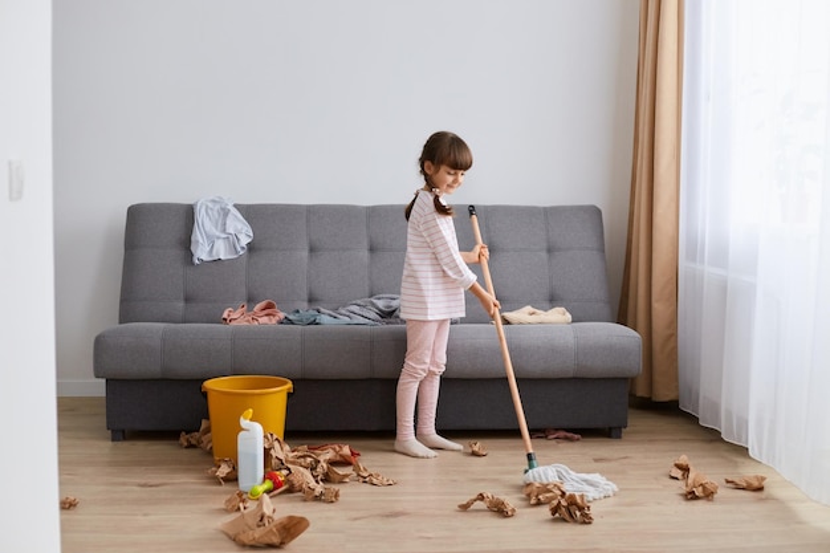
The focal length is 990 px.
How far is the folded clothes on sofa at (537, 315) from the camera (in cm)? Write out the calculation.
Opposite edges: (501, 315), (571, 314)
Actual span: about 29.0 cm
Span in the image = sqrt((571 - 501)^2 + (315 - 314)^2) = 70 px
Distance from the camera = focal length * actual span / span in the image = 990 * 29.0 / 70 = 410.1 cm
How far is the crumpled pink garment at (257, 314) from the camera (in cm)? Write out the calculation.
Opposite edges: (221, 315), (284, 314)
Actual span: about 26.2 cm
Span in the image = sqrt((284 - 221)^2 + (315 - 314)^2) = 63 px
Distance from the camera = focal length * actual span / span in the image = 990 * 26.2 / 63 = 411.7 cm
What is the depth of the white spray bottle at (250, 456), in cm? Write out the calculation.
Opposite edges: (249, 408), (249, 492)
Actual span: about 26.3 cm
Span in the image = 492 - 408 = 84 px
Distance from the camera = focal length * actual span / span in the image = 990 * 26.3 / 84 = 310.0 cm
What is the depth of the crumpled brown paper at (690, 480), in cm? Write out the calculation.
Opposite edges: (673, 462), (712, 498)
Actual span: about 17.3 cm
Span in the image = sqrt((712 - 673)^2 + (498 - 462)^2) = 53 px
Distance from the camera = focal length * actual span / span in the image = 990 * 17.3 / 53 = 323.2 cm
